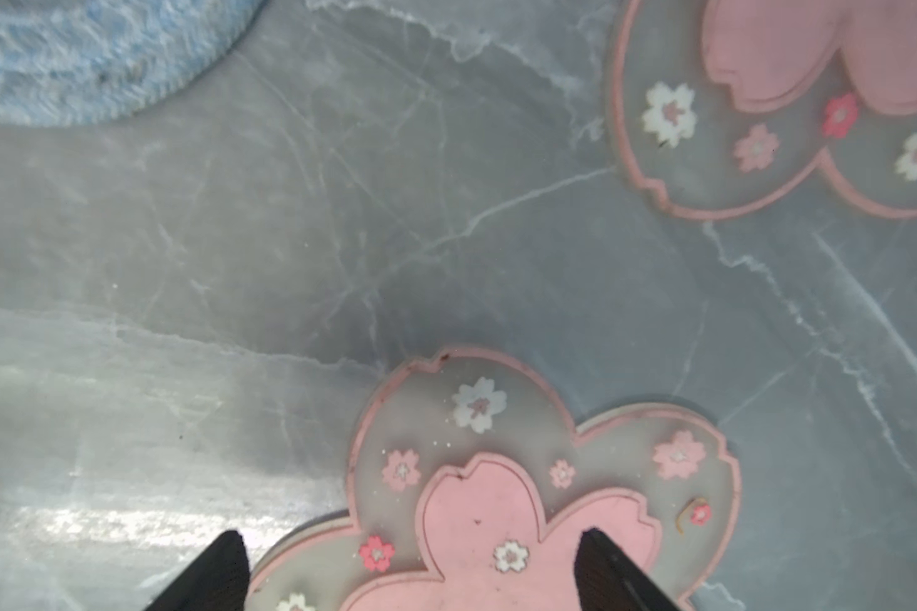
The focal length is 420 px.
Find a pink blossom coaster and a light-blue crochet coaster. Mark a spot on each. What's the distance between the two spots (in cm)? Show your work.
Pink blossom coaster: at (414, 598), depth ≈ 12.4 cm
Light-blue crochet coaster: at (43, 37), depth ≈ 8.5 cm
Offset across the image ≈ 15.1 cm
Depth offset = 12.4 − 8.5 = 3.9 cm
Straight-line distance = √(offset across the image² + depth offset²) = √(15.1² + 3.9²) = 15.6 cm
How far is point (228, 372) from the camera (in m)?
0.11
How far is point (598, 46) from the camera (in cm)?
10.2
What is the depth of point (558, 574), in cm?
12.8
